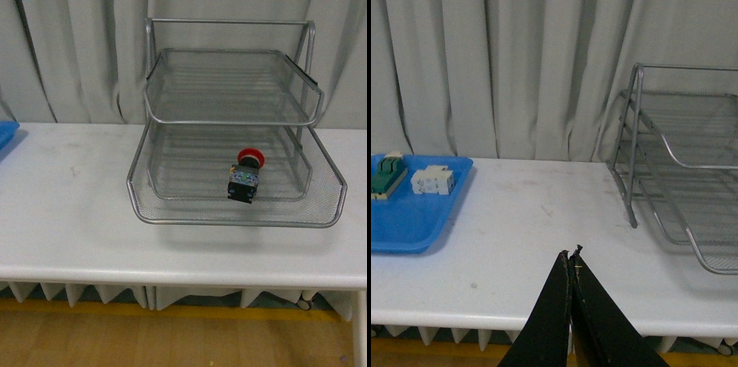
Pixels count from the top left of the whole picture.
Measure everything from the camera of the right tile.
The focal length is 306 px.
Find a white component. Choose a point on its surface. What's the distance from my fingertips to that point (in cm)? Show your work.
Where the fingertips would meet: at (563, 252), depth ≈ 10.2 cm
White component: at (431, 181), depth ≈ 62.0 cm
Forward = object depth - fingertip depth = 62.0 - 10.2 = 51.8 cm
Right of the fingertips ≈ -22.2 cm
Down from the fingertips ≈ -3.4 cm
Straight-line distance = √(forward² + right² + down²) = √(51.8² + (-22.2)² + (-3.4)²) = 56.5 cm
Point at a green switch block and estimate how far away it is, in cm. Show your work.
Location: (384, 176)
Edges: (376, 172), (397, 185)
Apparent size = √((397 - 376)² + (185 - 172)²) = 25 px
Physical size ≈ 5.1 cm
Depth = focal length · physical size / apparent size = 306 · 5.1 / 25 = 62.4 cm
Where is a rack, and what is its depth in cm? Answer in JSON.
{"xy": [636, 146], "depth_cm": 58.3}
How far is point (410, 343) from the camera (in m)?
1.003
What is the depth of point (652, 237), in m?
0.528
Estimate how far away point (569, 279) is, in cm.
8.3
